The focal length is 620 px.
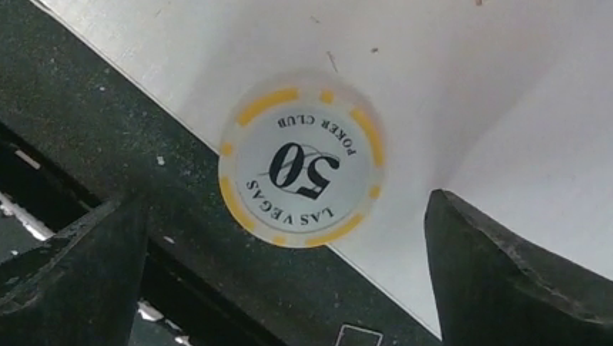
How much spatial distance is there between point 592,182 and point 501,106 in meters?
0.03

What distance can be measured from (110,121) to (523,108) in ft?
0.35

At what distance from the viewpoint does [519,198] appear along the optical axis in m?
0.16

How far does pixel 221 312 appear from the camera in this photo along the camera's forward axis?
7.06 inches

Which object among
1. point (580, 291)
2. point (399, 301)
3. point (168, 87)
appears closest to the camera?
point (580, 291)

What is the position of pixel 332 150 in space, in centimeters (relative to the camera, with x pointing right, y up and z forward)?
(0.6, 0.6, 14.9)

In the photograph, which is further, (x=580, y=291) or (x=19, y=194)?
(x=19, y=194)

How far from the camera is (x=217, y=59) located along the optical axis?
14.1cm

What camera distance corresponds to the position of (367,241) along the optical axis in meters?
0.16

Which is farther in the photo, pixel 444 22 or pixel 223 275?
pixel 223 275

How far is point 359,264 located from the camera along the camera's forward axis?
0.16 metres

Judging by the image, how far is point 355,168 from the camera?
15.0 centimetres

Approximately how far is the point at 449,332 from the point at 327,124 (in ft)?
0.18

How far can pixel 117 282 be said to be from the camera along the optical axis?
12.0 centimetres

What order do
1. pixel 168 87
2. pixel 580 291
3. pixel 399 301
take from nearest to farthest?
pixel 580 291
pixel 168 87
pixel 399 301

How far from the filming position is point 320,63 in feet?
0.47

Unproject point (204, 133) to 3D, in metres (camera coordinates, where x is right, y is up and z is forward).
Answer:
(-0.024, 0.010, 0.146)

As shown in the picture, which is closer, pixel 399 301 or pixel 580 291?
pixel 580 291

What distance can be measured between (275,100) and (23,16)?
0.223ft

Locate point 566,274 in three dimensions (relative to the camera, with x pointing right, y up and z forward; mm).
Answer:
(40, -15, 95)

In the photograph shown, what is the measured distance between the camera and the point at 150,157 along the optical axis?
16.5 centimetres

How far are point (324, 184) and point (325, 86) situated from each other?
0.079 ft

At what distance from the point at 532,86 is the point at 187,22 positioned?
0.277 feet
